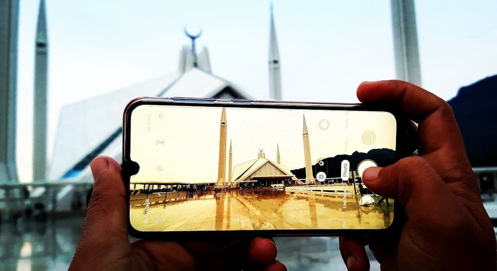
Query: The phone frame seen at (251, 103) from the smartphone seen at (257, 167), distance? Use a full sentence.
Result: The phone frame seen at (251, 103) and the smartphone seen at (257, 167) sit about 1.4 in from each other.
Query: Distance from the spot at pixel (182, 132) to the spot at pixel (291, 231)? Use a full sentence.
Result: distance from the spot at pixel (291, 231) to the spot at pixel (182, 132) is roughly 3.2 in
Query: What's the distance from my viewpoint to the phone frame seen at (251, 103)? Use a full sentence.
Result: In this image, the depth of the phone frame seen at (251, 103) is roughly 6.5 in.
